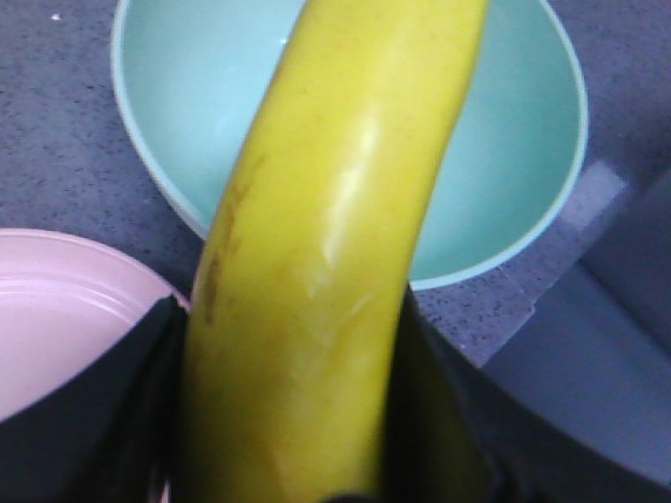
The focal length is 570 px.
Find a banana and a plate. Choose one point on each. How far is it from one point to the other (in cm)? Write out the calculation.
Banana: at (331, 256), depth ≈ 9.3 cm
Plate: at (15, 337), depth ≈ 25.4 cm
Gap in the image plane ≈ 13.7 cm
Depth gap = 25.4 - 9.3 = 16.1 cm
Straight-line distance = sqrt(gap in the image plane^2 + depth gap^2) = sqrt(13.7^2 + 16.1^2) = 21.1 cm
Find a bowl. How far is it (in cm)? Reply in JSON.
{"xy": [173, 92], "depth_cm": 27.1}
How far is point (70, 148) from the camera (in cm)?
29.8
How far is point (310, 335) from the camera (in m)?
0.091
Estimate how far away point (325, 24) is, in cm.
10.3
